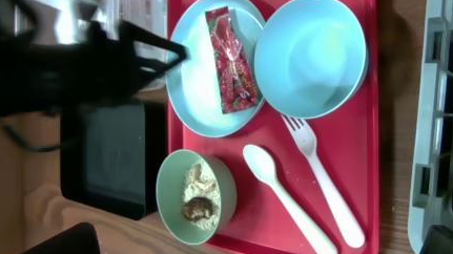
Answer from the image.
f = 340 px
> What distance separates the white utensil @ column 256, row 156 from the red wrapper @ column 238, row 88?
It's about 3.5 in.
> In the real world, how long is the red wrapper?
About 5.2 in, I think.
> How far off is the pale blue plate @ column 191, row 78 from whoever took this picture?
About 19.0 in from the camera.
